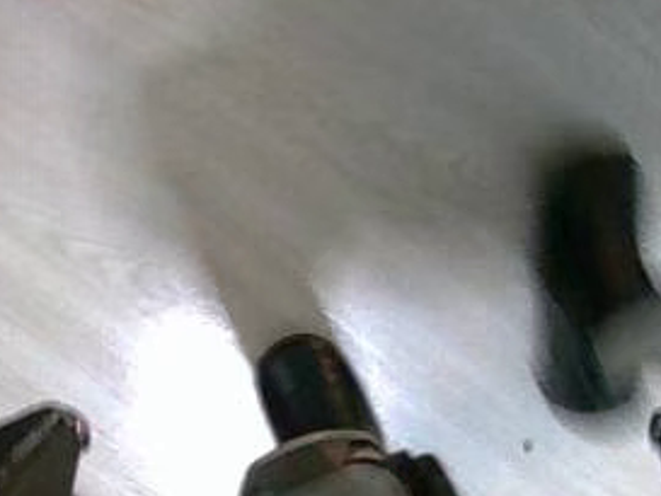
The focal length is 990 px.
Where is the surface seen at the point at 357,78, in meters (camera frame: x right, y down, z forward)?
(0.015, -0.100, 0.588)

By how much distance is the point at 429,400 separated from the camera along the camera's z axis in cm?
61.8

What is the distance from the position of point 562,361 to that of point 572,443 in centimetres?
6.5

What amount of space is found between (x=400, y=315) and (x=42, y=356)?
8.63 inches

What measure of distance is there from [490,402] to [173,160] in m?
0.247

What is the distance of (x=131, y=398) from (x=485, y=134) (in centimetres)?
26.7

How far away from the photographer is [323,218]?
23.81 inches

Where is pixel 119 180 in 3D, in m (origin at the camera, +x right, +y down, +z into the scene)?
(-0.126, -0.040, 0.589)

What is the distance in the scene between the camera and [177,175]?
0.594 meters

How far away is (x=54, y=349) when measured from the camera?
23.29 inches

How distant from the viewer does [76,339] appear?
593mm

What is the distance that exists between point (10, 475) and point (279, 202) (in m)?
0.515

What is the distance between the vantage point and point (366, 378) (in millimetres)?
618

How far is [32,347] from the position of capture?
0.589m

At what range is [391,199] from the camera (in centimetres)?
60.8

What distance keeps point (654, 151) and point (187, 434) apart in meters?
0.333

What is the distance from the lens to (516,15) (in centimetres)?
59.0

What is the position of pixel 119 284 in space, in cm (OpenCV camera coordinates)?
(-12.7, 2.2, 59.5)
